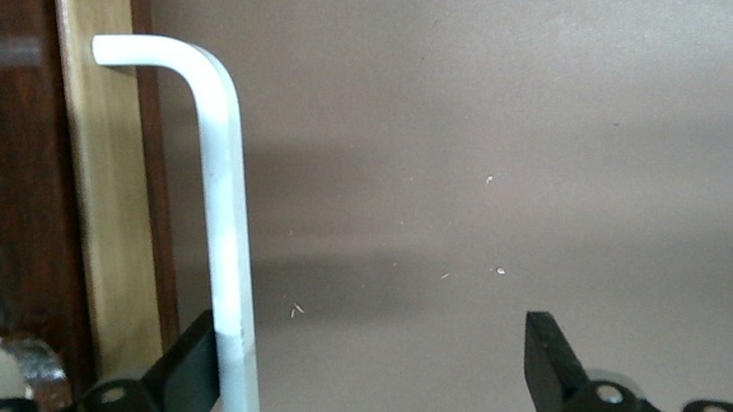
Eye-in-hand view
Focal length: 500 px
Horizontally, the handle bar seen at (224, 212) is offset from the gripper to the left.
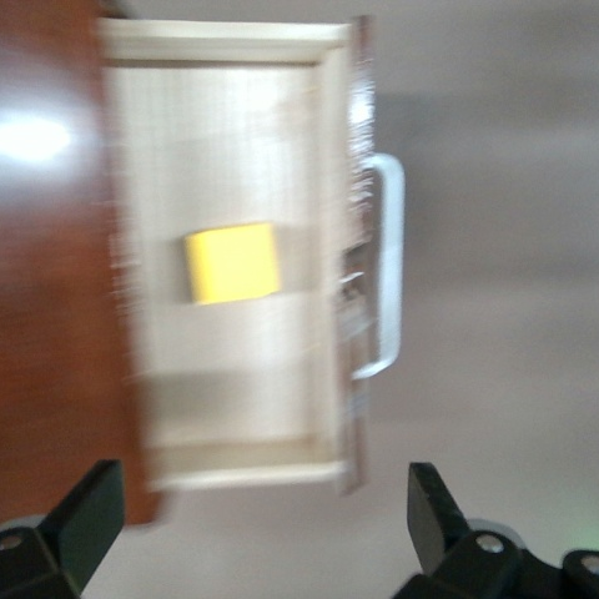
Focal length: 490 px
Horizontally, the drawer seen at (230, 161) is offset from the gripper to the left.
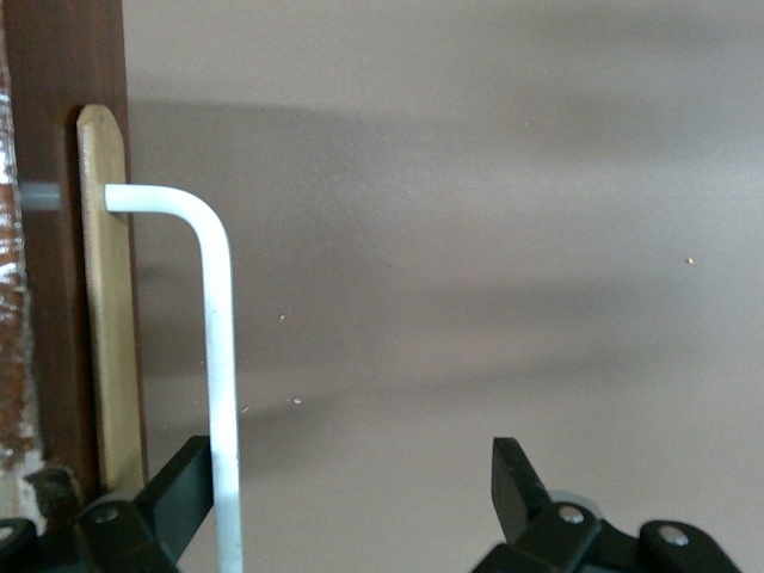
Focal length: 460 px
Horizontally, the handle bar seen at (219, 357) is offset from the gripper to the left.
